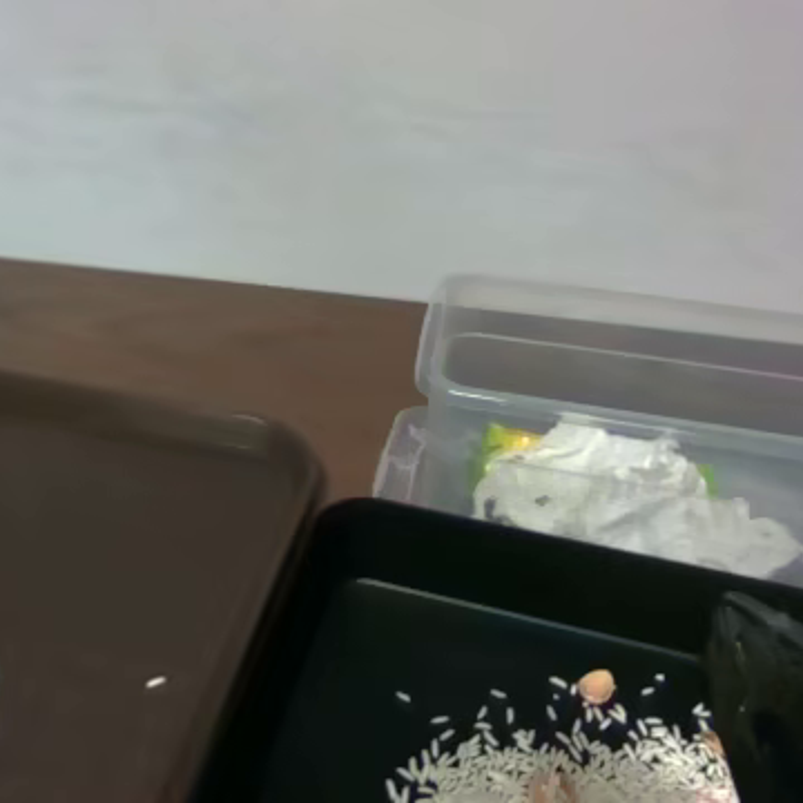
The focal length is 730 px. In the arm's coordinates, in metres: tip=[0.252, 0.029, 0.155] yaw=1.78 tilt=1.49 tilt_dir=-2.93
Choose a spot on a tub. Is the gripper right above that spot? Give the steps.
Tub: pixel (697, 366)
Spot straight below the gripper: below the image
Error right in the image ≈ 0.195 m
Error up in the image ≈ 0.280 m
Image right, in the arm's axes = (cos(yaw), sin(yaw)) = (cos(1.78), sin(1.78)) = (-0.208, 0.978)
Image up, in the arm's axes = (-sin(yaw), cos(yaw)) = (-0.978, -0.208)
Move = error right · image right + error up · image up = 0.195 · (-0.208, 0.978) + 0.280 · (-0.978, -0.208) = (-0.314, 0.132) m
Target = tip + move = (0.252, 0.029) + (-0.314, 0.132) = (-0.062, 0.161) m
Length of the move = √((-0.314)² + 0.132²) = 0.341 m
Lined up (within 0.02 m)? 0.341 ≥ 0.02, so no
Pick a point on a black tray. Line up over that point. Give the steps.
Black tray: pixel (384, 583)
Spot straight below the gripper: below the image
Error right in the image ≈ 0.029 m
Error up in the image ≈ 0.183 m
Image right, in the arm's axes = (cos(yaw), sin(yaw)) = (cos(1.78), sin(1.78)) = (-0.208, 0.978)
Image up, in the arm's axes = (-sin(yaw), cos(yaw)) = (-0.978, -0.208)
Move = error right · image right + error up · image up = 0.029 · (-0.208, 0.978) + 0.183 · (-0.978, -0.208) = (-0.185, -0.010) m
Target = tip + move = (0.252, 0.029) + (-0.185, -0.010) = (0.067, 0.019) m
Length of the move = √((-0.185)² + (-0.010)²) = 0.185 m
Lined up to begin with (within 0.02 m)? 0.185 ≥ 0.02, so no
